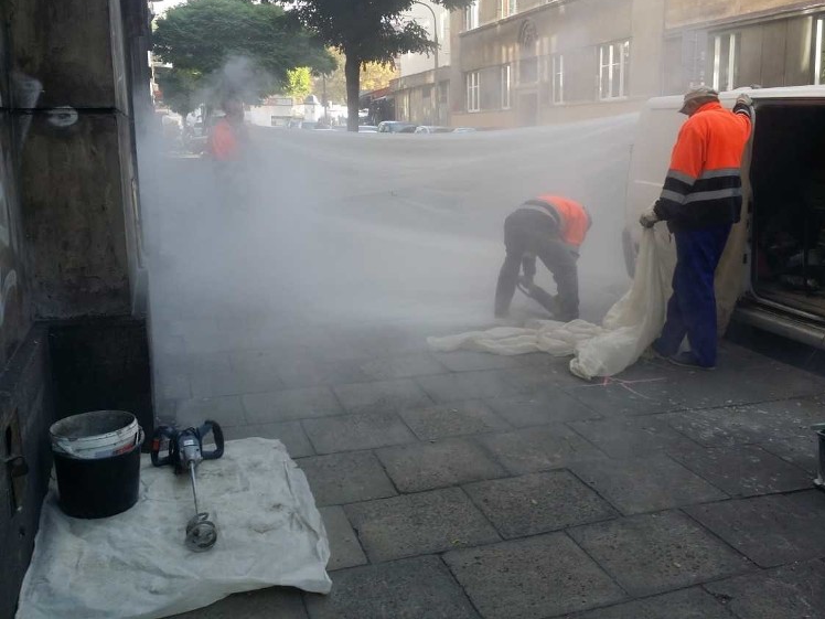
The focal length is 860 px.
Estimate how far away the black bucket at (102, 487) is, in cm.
319.9
